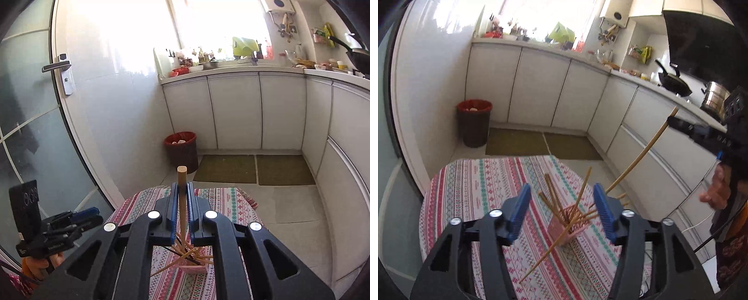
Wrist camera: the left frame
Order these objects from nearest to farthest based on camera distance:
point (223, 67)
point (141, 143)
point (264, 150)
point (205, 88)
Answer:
1. point (141, 143)
2. point (205, 88)
3. point (264, 150)
4. point (223, 67)

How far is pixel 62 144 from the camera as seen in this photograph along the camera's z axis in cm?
37.1

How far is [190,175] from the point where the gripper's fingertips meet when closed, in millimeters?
1044

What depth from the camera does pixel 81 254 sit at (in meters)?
0.040

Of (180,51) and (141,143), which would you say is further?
(180,51)

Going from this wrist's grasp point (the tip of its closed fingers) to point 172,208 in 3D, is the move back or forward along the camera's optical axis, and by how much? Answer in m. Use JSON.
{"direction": "back", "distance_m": 0.043}

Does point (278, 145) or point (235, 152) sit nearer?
point (278, 145)

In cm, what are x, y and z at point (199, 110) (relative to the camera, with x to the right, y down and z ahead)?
(13.9, -35.2, 113.5)

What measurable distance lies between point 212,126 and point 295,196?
857mm

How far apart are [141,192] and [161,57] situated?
44.30 inches

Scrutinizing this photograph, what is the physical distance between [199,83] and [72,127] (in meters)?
0.928

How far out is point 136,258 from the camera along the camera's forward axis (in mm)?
44

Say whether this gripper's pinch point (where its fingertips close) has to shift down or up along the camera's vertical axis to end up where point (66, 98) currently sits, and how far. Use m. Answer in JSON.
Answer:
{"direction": "up", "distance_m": 0.232}

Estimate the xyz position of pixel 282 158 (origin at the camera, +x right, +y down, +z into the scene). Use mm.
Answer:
(880, 51, 1036)

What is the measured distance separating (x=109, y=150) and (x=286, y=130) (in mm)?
1253

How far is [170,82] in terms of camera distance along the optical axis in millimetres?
1073

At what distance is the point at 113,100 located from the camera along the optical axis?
680 mm

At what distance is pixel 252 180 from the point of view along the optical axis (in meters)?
0.948

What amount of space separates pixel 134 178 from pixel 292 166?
1.207 meters

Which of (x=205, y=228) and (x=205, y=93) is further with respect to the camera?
(x=205, y=93)

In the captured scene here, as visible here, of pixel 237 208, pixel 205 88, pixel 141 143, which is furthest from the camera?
pixel 205 88

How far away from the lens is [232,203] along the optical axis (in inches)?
20.60

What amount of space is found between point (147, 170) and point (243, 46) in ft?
4.310

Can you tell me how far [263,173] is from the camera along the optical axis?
96.3cm

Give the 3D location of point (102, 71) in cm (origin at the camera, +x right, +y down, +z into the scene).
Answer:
(-42.6, -43.7, 57.9)

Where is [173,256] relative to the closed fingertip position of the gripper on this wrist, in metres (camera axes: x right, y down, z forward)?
(-0.031, 0.309, 0.254)

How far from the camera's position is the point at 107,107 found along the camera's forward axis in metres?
0.646
